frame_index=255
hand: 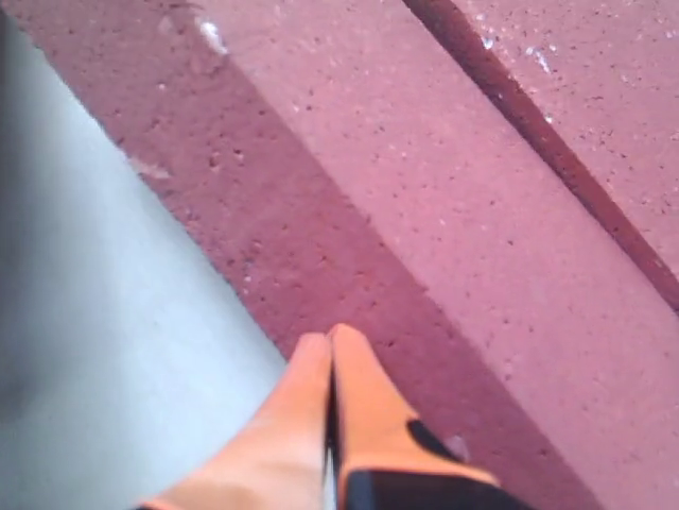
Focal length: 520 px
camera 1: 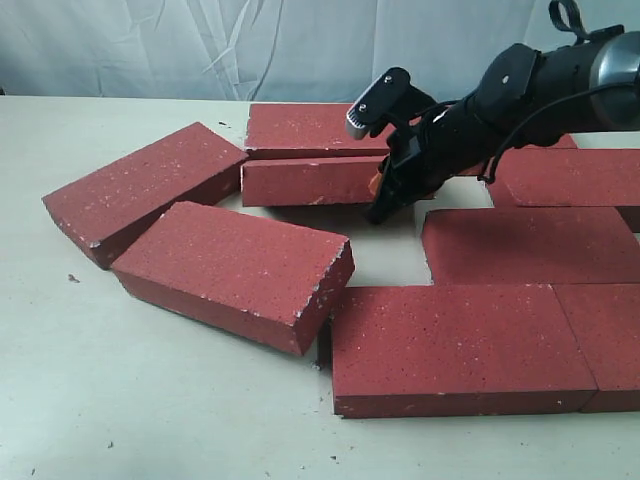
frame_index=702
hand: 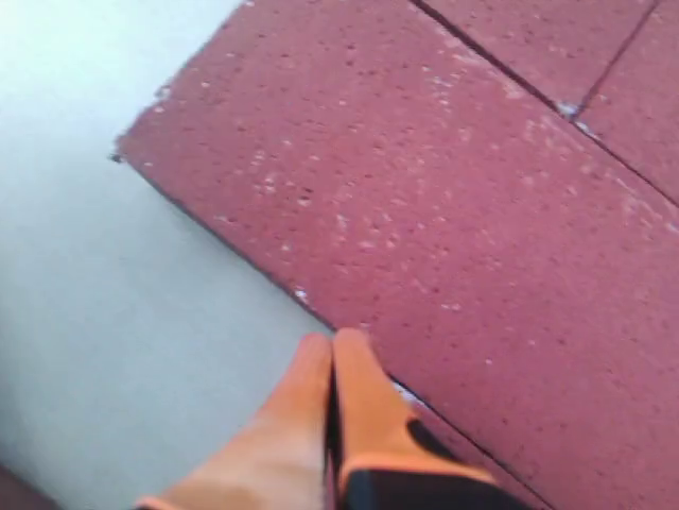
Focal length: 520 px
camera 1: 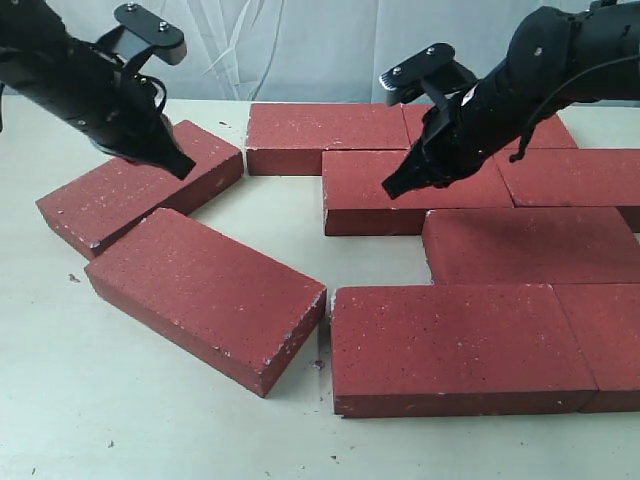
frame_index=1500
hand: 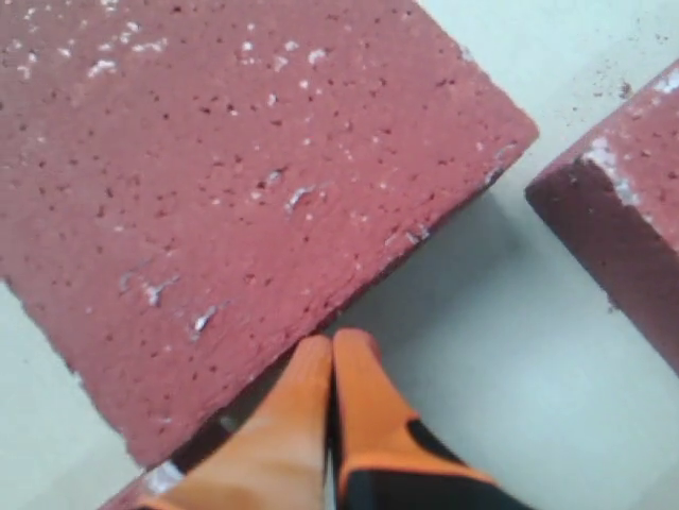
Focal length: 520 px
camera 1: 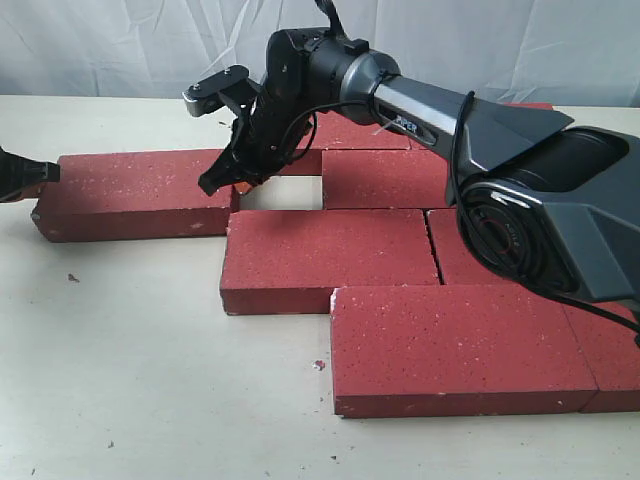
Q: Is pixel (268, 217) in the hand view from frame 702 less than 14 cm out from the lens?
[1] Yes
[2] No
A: [2]
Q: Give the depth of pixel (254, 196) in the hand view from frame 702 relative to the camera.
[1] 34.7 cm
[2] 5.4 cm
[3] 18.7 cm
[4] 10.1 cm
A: [3]
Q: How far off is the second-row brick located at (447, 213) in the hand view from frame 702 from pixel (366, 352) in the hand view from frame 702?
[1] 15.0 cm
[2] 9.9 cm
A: [2]
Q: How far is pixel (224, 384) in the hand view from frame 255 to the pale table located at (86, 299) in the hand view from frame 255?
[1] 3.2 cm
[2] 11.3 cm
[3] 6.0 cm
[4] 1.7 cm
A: [3]
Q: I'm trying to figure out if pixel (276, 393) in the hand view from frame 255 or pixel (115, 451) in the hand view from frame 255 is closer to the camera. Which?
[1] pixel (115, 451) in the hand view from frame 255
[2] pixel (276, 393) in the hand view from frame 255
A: [2]
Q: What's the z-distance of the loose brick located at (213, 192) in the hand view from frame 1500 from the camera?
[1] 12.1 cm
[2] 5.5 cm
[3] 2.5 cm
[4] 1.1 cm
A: [1]
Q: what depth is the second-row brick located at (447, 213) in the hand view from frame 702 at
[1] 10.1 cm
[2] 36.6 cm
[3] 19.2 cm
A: [3]
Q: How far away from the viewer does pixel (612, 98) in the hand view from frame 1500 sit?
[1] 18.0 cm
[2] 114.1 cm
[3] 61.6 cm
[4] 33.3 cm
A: [1]
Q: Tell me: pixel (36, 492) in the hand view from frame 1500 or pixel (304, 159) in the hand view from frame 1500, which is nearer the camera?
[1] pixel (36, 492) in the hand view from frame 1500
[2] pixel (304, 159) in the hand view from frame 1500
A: [2]
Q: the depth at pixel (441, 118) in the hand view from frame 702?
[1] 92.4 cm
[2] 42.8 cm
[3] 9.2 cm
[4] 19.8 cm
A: [4]
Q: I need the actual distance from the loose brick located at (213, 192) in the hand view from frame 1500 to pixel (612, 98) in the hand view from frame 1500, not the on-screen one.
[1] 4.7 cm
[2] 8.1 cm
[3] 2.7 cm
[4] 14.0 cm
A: [4]
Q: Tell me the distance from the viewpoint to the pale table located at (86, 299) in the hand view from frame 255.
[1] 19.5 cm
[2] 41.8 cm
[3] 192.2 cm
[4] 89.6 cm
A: [1]
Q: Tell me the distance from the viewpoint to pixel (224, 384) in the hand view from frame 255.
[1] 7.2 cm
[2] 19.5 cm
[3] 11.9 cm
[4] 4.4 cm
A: [2]
